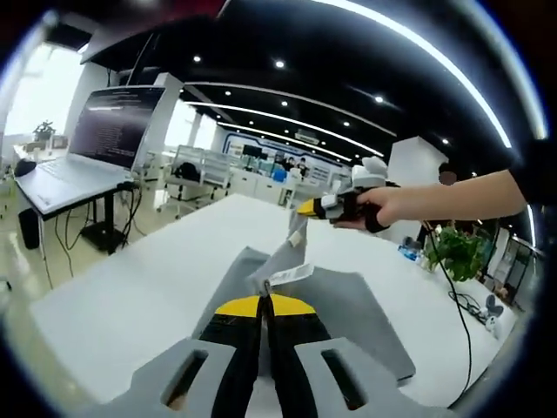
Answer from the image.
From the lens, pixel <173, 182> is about 2.242 metres away.
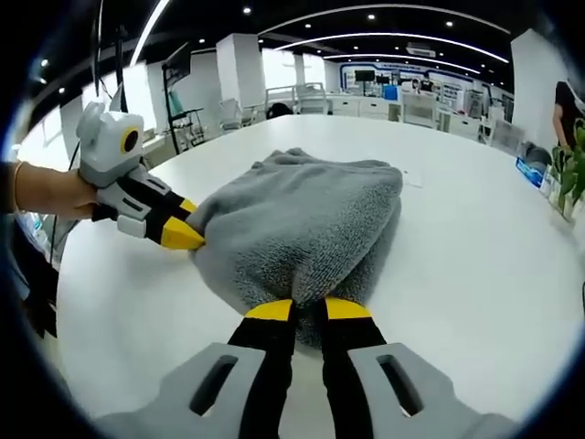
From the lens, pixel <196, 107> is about 3.644 metres away.
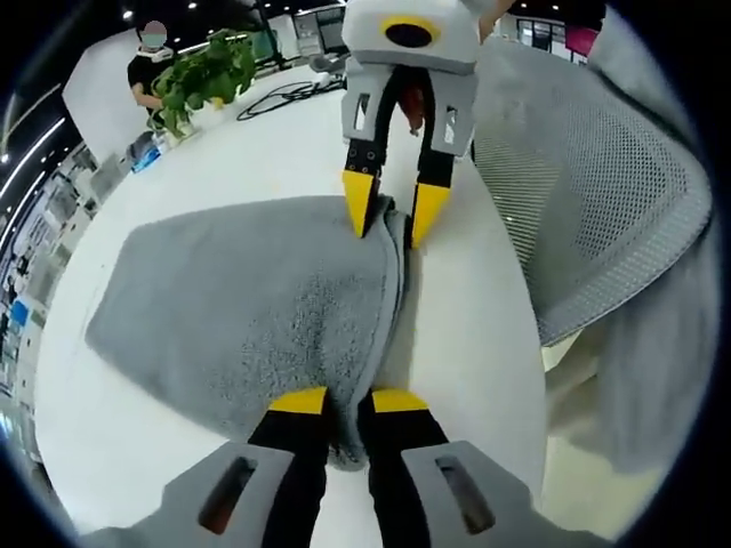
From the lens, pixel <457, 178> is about 0.213 metres away.
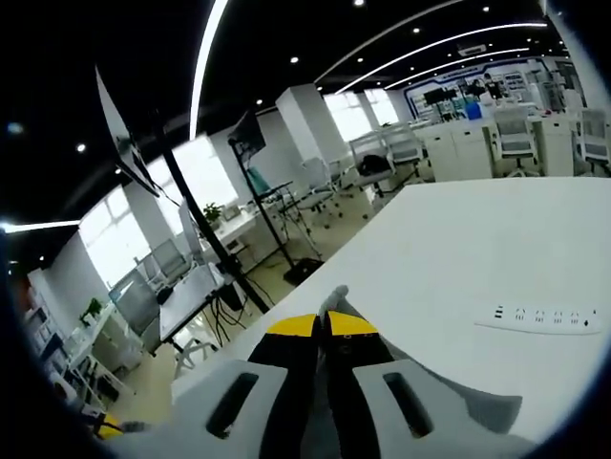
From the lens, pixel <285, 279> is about 1.991 metres away.
